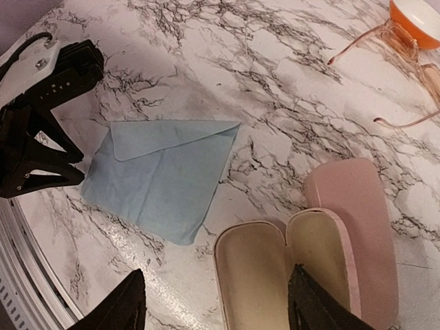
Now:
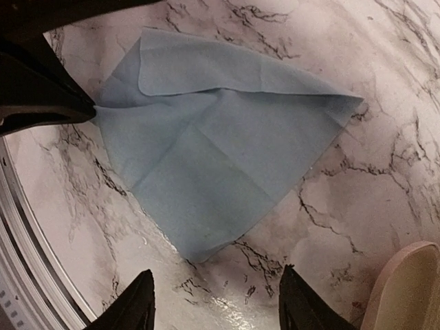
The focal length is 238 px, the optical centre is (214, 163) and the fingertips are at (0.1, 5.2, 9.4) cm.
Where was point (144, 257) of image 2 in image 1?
[92, 246]
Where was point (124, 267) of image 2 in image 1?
[82, 254]
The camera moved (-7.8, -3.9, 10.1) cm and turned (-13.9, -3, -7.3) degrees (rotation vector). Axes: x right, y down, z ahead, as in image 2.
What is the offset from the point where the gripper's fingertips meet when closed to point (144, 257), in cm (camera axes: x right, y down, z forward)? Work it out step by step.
In image 1: (92, 246)
Lens distortion: too large to triangulate
Depth ≈ 12.6 cm
Right of the camera ≈ -4.1 cm
Down from the camera ≈ 5.4 cm
From the fingertips = (right, down, depth) − fingertips = (-4.1, 5.4, 12.6) − (0.1, 5.2, 9.4) = (-4.2, 0.2, 3.2) cm
Would the fingertips close on that exact spot? no
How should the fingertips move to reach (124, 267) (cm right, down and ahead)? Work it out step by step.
In image 1: (82, 254)
Lens distortion: too large to triangulate
Depth ≈ 12.6 cm
Right of the camera ≈ -5.4 cm
Down from the camera ≈ 6.2 cm
From the fingertips = (right, down, depth) − fingertips = (-5.4, 6.2, 12.6) − (0.1, 5.2, 9.4) = (-5.5, 1.0, 3.2) cm
Would the fingertips close on that exact spot? no
